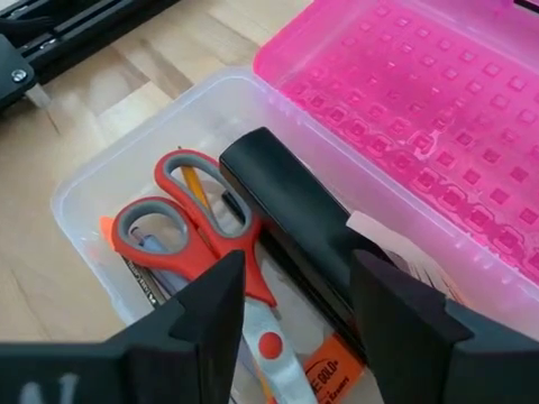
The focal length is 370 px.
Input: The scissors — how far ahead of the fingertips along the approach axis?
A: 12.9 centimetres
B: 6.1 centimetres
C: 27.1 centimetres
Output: B: 6.1 centimetres
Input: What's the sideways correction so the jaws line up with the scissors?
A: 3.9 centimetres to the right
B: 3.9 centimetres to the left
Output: B: 3.9 centimetres to the left
